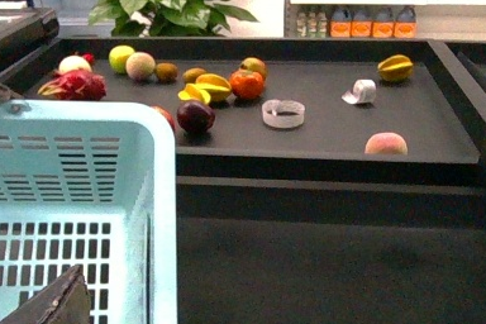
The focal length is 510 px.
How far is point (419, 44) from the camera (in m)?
1.424
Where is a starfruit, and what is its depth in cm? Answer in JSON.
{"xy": [395, 66], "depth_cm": 130.8}
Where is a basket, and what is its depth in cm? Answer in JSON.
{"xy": [1, 223], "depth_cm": 53.2}
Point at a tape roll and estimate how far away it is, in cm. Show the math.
Location: (281, 115)
Opposite edges: (261, 114), (304, 114)
Size in the image = 304 - 261 = 43 px
Real size ~ 9.7 cm
Depth = focal length * real size / size in the image = 510 * 9.7 / 43 = 115.0 cm
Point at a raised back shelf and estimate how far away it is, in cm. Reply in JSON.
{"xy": [317, 127], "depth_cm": 111.5}
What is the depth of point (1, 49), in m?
1.286
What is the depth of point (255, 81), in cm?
124.1
